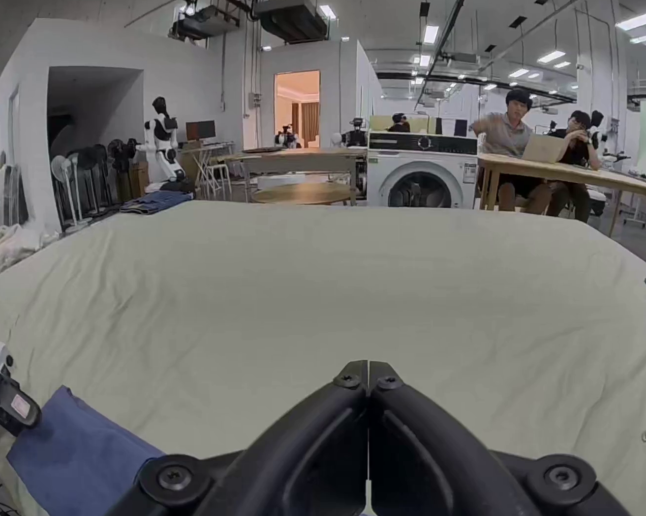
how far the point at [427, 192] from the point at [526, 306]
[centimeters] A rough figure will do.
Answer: Approx. 113 cm.
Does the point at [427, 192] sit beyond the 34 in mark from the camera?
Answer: Yes.
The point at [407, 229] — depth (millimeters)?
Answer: Approx. 745 mm.
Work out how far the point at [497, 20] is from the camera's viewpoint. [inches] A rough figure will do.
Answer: Approx. 200 in.
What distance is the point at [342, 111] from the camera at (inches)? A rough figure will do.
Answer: Approx. 224 in.
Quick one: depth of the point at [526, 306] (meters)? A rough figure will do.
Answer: Approx. 0.37 m.
